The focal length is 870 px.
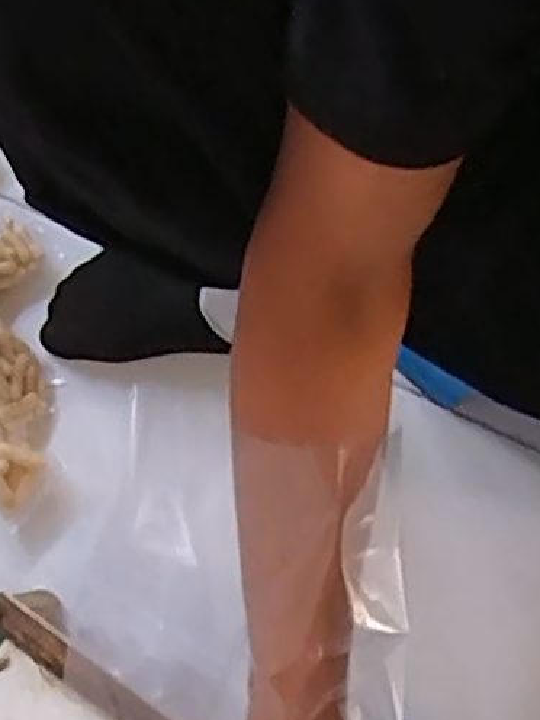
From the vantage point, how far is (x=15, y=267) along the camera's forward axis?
2.298ft

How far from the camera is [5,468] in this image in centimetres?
65.6

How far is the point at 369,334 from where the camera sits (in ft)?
1.214

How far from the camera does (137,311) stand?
2.330 feet

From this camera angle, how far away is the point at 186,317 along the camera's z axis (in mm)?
707

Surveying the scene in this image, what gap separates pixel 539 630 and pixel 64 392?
1.334 feet

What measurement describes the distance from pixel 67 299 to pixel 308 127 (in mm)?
439

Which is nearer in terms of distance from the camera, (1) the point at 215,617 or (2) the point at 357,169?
(2) the point at 357,169

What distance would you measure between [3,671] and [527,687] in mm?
397

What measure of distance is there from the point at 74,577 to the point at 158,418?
133 mm

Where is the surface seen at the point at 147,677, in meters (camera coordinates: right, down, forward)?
(-0.092, 0.233, 0.662)

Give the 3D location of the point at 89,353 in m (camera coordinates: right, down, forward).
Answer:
(-0.148, -0.006, 0.702)

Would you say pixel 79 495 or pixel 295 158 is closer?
pixel 295 158

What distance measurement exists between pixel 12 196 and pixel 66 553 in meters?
0.304

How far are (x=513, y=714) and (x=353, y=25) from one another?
0.572m

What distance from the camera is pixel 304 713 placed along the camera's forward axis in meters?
0.409

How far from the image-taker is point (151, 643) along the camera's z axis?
0.666m

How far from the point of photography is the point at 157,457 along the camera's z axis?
68.2cm

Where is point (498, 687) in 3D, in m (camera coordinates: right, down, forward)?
(0.167, 0.242, 0.698)

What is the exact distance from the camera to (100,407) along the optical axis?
690 mm
